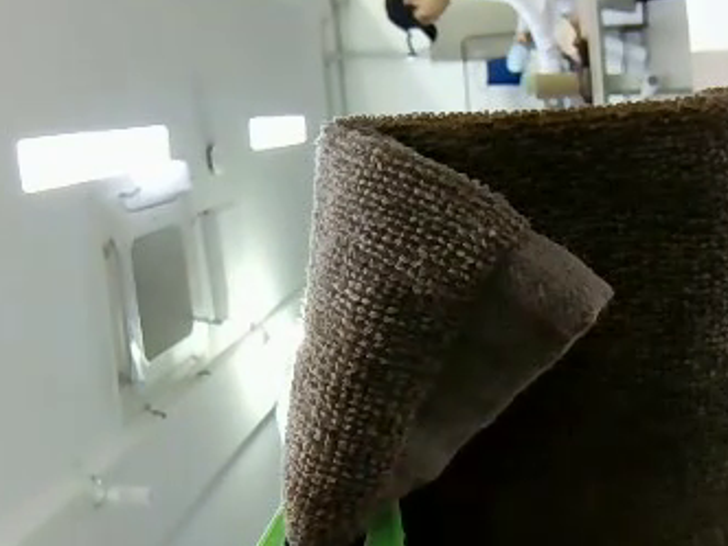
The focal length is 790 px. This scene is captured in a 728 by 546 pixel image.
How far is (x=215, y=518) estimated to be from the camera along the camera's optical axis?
11.604 ft

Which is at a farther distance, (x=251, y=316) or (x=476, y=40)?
(x=476, y=40)

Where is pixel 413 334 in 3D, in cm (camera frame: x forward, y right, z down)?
(11.3, 0.7, 0.9)

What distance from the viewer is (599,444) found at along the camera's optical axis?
139 millimetres

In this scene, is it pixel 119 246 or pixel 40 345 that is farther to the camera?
pixel 119 246

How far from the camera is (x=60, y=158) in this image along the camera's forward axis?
2587 millimetres

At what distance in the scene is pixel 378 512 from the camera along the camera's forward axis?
121 mm

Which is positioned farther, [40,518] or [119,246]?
[119,246]

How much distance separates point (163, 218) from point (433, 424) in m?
3.270

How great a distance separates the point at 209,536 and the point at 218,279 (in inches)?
47.54

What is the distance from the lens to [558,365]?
136mm

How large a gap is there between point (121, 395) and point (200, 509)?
0.822 meters

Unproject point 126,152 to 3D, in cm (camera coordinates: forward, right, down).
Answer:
(299.8, -92.0, -47.3)

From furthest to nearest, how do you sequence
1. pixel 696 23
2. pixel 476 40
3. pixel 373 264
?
pixel 476 40, pixel 696 23, pixel 373 264

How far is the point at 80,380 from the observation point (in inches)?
103.55

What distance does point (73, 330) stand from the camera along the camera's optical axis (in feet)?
8.563

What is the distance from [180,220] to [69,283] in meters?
0.877

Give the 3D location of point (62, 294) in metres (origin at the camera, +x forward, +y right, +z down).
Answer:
(2.567, -1.013, 0.072)

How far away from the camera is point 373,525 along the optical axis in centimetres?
12.1

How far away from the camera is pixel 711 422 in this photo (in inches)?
5.47

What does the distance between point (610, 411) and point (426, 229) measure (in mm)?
54

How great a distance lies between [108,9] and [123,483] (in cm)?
181.9

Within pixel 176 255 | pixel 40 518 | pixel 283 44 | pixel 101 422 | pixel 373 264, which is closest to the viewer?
pixel 373 264
